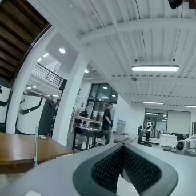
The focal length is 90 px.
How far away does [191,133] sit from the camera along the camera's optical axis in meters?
3.027

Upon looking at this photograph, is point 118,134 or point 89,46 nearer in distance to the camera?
point 89,46

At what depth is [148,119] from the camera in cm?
508.5

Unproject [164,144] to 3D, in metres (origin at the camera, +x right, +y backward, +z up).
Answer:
(3.581, -3.500, -2.716)

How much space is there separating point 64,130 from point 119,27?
7.144ft

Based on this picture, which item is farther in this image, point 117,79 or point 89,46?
point 117,79

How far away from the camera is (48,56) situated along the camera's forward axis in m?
6.584

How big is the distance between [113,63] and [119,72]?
513mm

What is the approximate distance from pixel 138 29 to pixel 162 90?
3106 millimetres

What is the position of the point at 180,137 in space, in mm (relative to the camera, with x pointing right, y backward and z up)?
(5164, -3602, -2638)

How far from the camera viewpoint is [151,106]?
16.761ft

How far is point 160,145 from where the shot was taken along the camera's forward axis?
3.610 m

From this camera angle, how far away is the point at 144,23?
100.2 centimetres

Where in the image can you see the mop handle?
[35,144]

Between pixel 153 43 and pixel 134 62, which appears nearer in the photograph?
pixel 153 43

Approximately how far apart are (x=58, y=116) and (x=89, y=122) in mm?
1924

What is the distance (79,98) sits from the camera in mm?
8637

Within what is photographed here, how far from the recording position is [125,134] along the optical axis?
5558 millimetres
